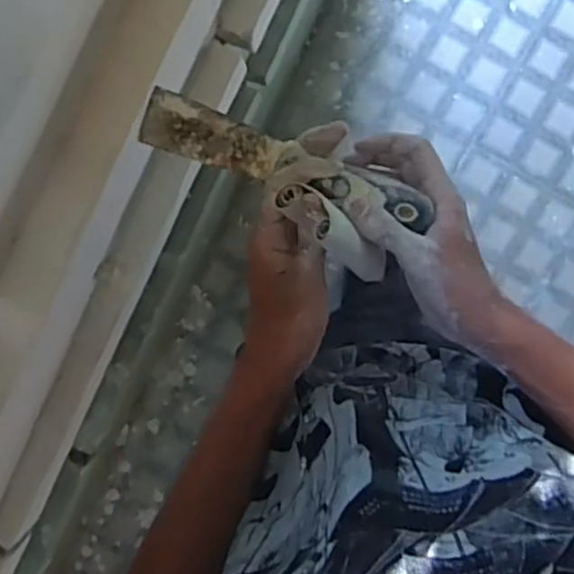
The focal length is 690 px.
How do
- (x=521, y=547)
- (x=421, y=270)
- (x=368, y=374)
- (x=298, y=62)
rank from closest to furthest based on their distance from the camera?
1. (x=521, y=547)
2. (x=421, y=270)
3. (x=368, y=374)
4. (x=298, y=62)

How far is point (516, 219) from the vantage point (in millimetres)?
1520

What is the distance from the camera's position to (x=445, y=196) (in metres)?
0.453

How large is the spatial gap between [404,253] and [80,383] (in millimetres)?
465

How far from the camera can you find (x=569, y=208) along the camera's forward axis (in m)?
1.514

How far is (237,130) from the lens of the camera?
436 millimetres

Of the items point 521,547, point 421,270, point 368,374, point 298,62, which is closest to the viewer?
point 521,547

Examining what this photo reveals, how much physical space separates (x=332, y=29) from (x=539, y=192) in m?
0.581

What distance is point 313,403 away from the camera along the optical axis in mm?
475

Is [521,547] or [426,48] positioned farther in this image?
[426,48]

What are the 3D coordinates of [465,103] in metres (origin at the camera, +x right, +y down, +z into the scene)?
(0.395, -0.405, 1.501)

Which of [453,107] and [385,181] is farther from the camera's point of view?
[453,107]

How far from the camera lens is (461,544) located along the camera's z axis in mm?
324

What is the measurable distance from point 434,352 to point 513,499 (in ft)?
0.640

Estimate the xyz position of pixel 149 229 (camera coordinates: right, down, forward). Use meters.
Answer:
(-0.148, -0.063, 0.743)

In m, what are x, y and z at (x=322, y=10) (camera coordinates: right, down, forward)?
(0.077, -0.608, 1.477)

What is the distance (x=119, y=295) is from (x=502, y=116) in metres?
1.072

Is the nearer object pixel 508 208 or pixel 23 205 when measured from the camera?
pixel 23 205

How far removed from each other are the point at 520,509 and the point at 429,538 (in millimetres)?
46

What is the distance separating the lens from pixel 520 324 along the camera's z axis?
0.448 meters

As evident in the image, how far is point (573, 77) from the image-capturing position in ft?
4.871

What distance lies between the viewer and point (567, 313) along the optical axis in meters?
1.538

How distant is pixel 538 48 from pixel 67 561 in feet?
4.920
